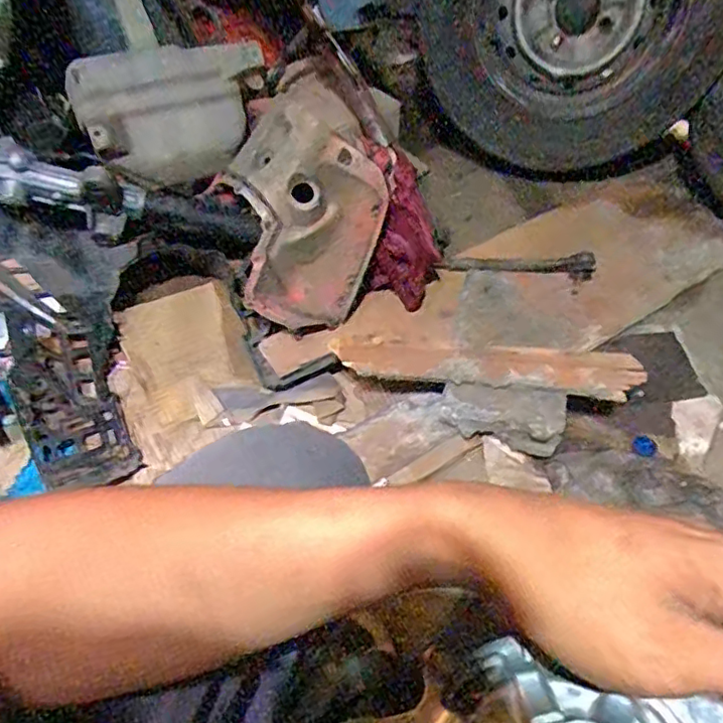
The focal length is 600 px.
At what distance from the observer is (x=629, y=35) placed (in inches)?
41.19

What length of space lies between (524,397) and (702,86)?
2.364 ft

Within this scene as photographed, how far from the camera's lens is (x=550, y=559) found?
0.207 meters

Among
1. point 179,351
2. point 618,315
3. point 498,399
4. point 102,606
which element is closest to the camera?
point 102,606

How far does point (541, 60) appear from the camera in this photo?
1.083 metres

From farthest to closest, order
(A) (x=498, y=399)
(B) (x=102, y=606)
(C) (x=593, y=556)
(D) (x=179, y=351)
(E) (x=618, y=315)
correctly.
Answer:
1. (E) (x=618, y=315)
2. (D) (x=179, y=351)
3. (A) (x=498, y=399)
4. (B) (x=102, y=606)
5. (C) (x=593, y=556)

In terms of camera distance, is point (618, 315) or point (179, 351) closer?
point (179, 351)

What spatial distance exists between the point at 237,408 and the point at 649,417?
0.612 m

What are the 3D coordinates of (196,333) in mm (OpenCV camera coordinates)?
(-245, -41, 895)

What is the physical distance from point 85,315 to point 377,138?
50.9cm

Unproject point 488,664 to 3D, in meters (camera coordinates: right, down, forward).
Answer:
(0.052, 0.123, 0.244)

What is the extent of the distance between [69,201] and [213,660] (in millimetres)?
742

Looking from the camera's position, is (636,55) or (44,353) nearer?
(44,353)

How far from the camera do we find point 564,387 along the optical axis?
2.623 ft

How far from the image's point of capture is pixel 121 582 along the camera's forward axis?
247 millimetres

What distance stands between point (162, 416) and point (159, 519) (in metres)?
0.651

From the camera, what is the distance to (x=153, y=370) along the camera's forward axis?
87.0cm

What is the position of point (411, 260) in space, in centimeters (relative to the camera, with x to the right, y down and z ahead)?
(7.8, -15.8, 93.9)

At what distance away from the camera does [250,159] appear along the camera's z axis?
85.9 centimetres

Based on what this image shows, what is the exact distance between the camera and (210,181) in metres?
0.905

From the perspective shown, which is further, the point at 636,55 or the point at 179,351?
the point at 636,55

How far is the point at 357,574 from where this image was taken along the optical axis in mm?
232

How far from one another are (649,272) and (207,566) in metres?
0.995
